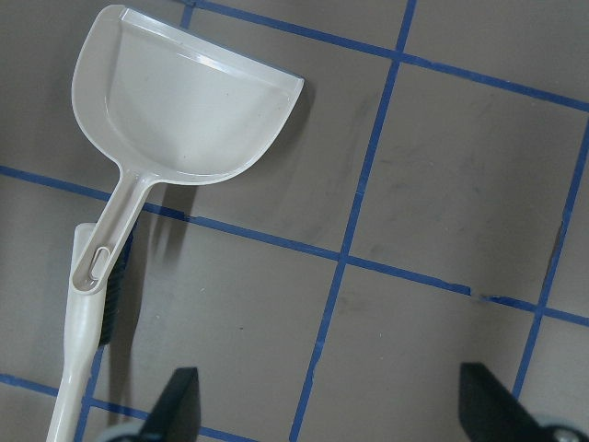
<question>closer one? point (51, 324) / point (519, 415)
Answer in a sentence.</question>
<answer>Point (519, 415) sits closer.</answer>
<question>I'd like the distance from the camera to point (237, 265). Give it in cm. Answer in a sentence.</question>
<answer>I'd estimate 49.1 centimeters.</answer>
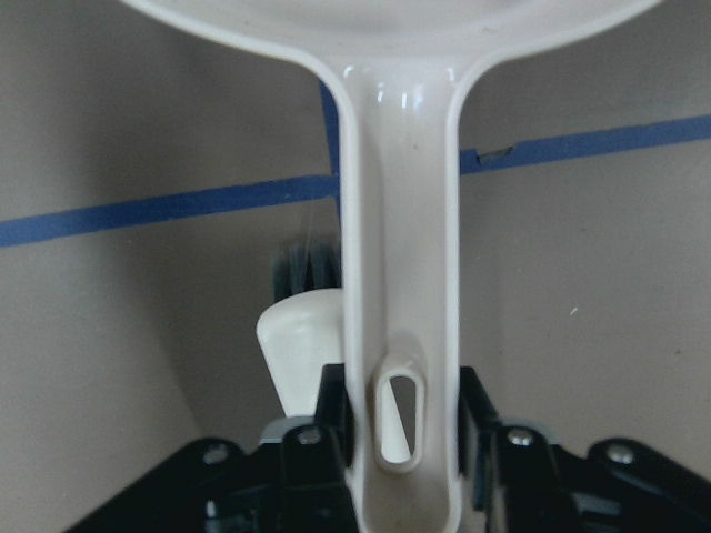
<question>I'd like the distance from the camera to point (237, 156). Give it in cm. Answer in a sentence.</question>
<answer>I'd estimate 19.9 centimeters.</answer>
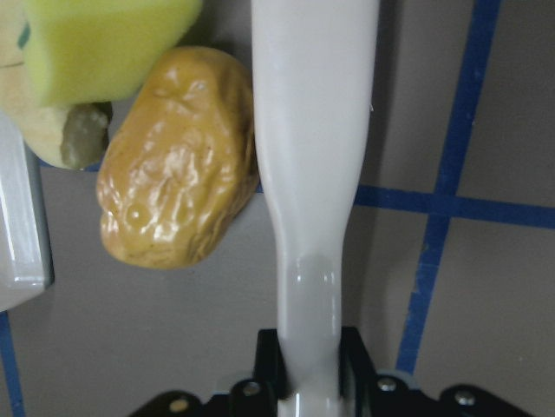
<question>I'd like the distance from the camera to point (73, 109). Give it in cm. Answer in a sentence.</question>
<answer>I'd estimate 17.2 centimeters.</answer>
